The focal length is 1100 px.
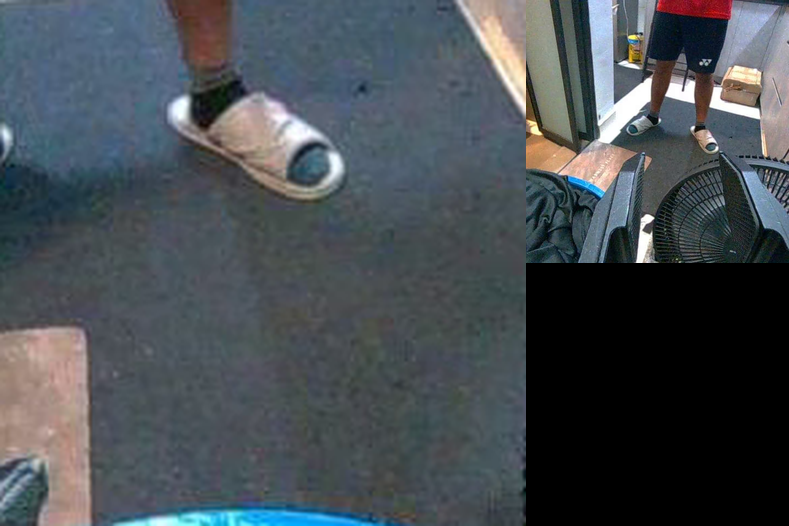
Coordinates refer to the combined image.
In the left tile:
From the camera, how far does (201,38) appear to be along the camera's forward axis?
136.2 centimetres

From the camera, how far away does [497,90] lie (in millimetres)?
1551

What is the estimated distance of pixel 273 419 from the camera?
1.088 metres

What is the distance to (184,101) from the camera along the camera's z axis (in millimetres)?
1459

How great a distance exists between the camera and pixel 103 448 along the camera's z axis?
41.77 inches

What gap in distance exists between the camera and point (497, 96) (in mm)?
1540

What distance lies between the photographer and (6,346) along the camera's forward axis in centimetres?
116.7

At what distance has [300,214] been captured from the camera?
1.342 metres

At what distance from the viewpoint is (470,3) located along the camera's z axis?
65.90 inches
